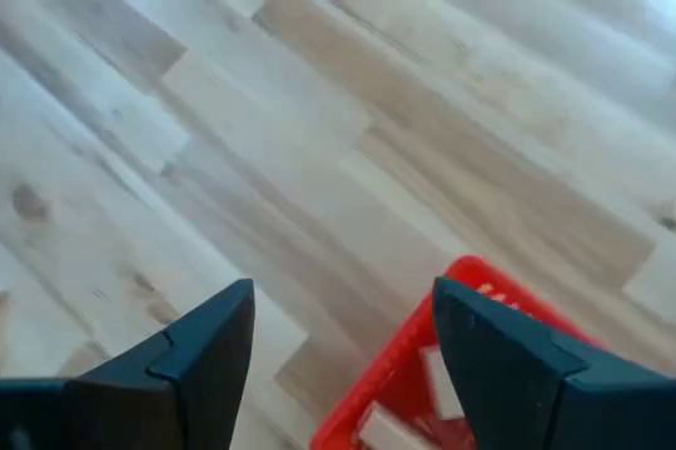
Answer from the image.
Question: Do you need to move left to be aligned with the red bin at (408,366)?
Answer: no

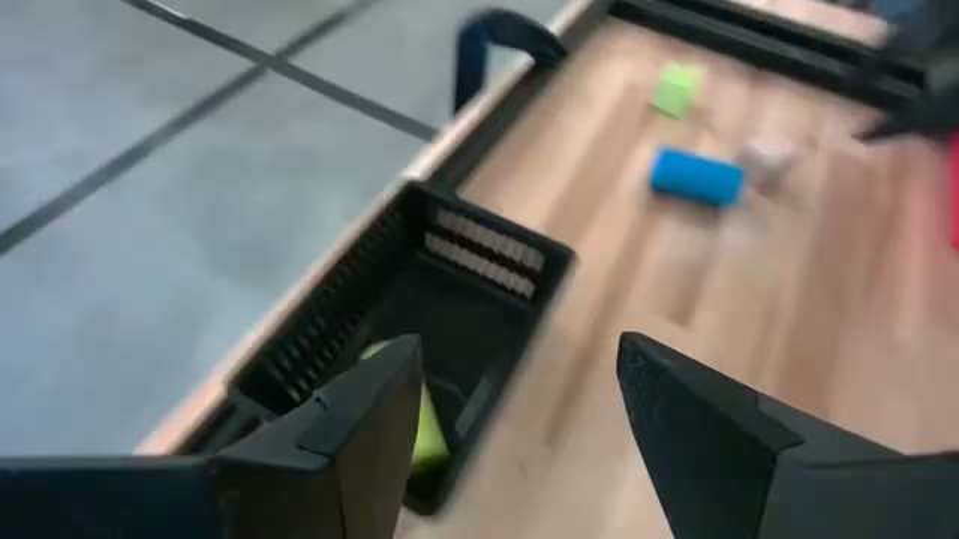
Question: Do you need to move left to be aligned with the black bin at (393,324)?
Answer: yes

